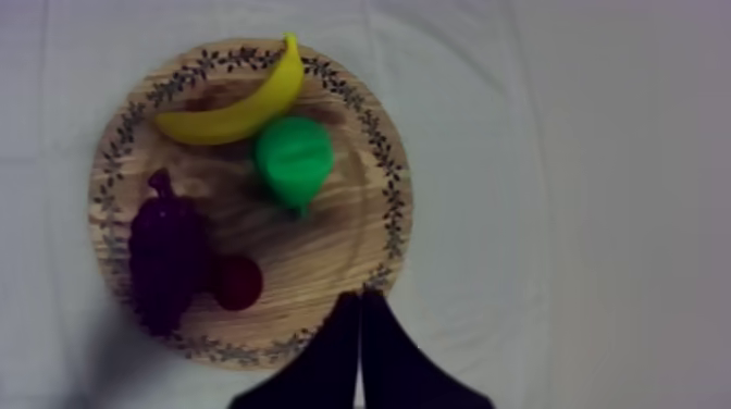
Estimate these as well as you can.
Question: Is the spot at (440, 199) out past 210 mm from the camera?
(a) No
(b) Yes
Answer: b

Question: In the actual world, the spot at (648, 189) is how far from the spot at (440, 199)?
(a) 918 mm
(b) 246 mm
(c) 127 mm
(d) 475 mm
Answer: b

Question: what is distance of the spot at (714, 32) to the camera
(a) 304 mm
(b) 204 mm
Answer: a

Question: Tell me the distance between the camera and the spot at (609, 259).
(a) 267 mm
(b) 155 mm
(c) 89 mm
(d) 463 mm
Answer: d

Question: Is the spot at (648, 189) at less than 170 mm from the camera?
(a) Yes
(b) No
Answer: b

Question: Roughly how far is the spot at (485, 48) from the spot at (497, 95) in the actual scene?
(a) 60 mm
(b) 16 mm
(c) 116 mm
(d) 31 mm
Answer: a

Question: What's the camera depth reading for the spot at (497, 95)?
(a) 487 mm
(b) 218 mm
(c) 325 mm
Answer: a

